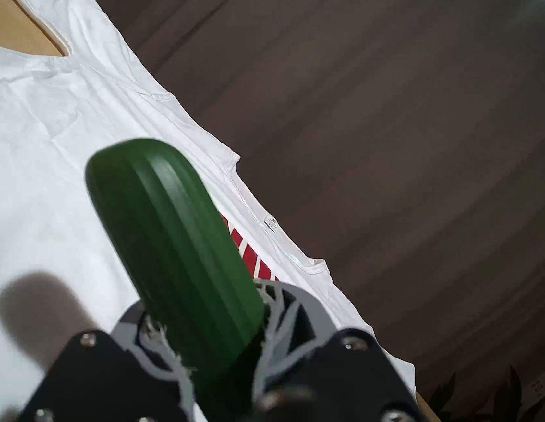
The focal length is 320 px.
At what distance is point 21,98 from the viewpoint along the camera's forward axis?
0.147 meters

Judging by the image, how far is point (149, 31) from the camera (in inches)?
36.21

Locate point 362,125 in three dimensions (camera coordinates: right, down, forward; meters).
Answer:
(0.295, -0.274, 1.030)

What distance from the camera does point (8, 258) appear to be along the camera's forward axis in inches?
3.79

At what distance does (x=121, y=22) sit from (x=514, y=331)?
187.8 cm

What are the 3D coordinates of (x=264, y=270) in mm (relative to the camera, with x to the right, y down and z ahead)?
(-6, 58, 305)

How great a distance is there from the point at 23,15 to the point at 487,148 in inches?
48.35

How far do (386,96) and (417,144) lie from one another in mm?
186

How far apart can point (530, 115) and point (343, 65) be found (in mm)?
663

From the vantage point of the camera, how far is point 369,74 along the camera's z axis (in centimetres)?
98.2

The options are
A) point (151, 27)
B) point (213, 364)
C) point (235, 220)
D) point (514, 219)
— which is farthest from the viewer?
point (514, 219)

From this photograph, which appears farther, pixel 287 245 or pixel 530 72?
pixel 530 72

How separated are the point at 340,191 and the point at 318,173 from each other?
0.097m

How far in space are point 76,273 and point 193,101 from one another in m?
0.987

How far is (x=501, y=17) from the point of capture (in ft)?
3.018

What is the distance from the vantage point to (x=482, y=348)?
1229mm

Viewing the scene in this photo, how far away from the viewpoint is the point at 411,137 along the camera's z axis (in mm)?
1031

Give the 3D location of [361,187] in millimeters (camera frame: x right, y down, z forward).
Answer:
(302, -78, 1084)

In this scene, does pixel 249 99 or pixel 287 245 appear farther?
pixel 249 99

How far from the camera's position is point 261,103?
101.0 centimetres

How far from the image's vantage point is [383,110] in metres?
1.014

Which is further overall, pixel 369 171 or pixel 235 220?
pixel 369 171

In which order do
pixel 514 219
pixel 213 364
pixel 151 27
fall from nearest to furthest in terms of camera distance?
1. pixel 213 364
2. pixel 151 27
3. pixel 514 219
